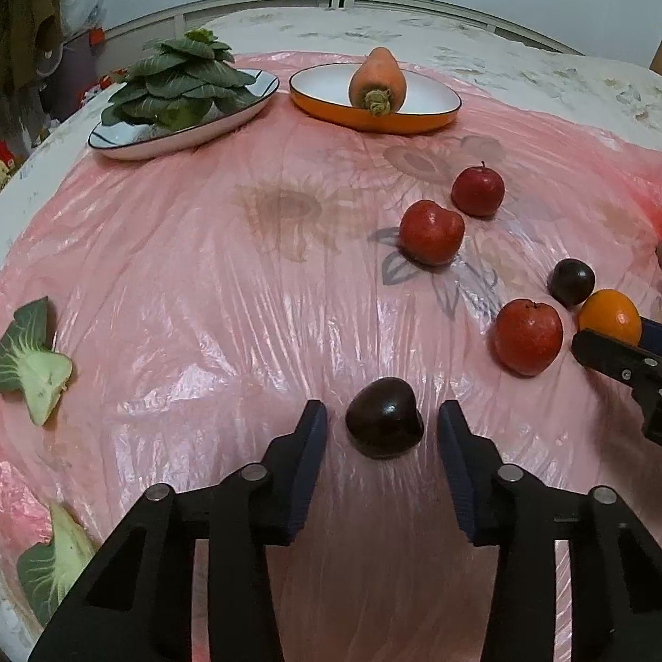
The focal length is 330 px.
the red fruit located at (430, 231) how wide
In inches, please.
Approximately 1.2in.
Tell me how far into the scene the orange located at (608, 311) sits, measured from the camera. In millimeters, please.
It's roughly 149mm from the lens.
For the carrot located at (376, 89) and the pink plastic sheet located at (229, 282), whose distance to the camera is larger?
The carrot is further.
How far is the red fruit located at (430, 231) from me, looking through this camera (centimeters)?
Around 15.2cm.
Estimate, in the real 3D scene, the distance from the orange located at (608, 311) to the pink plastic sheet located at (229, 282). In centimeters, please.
That's roughly 18.9cm.
